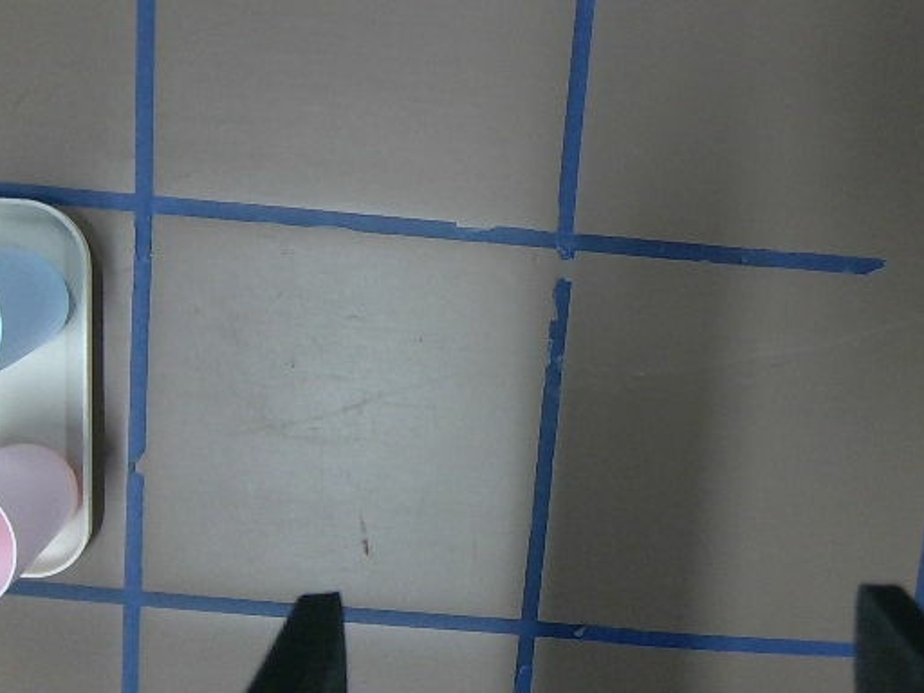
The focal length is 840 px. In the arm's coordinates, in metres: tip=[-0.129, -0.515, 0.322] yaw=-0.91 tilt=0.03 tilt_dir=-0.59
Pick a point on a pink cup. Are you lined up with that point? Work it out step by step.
Pink cup: pixel (13, 497)
Where the gripper would land: (541, 345)
Gap right in the picture: about -0.275 m
Gap up in the picture: about -0.061 m
Picture right, in the arm's axes = (cos(yaw), sin(yaw)) = (cos(-0.91), sin(-0.91)) = (0.614, -0.790)
Picture up, in the arm's axes = (-sin(yaw), cos(yaw)) = (0.790, 0.614)
Move = gap right * picture right + gap up * picture up = -0.275 * (0.614, -0.790) + (-0.061) * (0.790, 0.614) = (-0.217, 0.180) m
New position = tip + move = (-0.129, -0.515) + (-0.217, 0.180) = (-0.346, -0.335) m
Distance to move = sqrt((-0.217)^2 + 0.180^2) = 0.282 m
Lined up (within 0.02 m)? 0.282 >= 0.02, so no
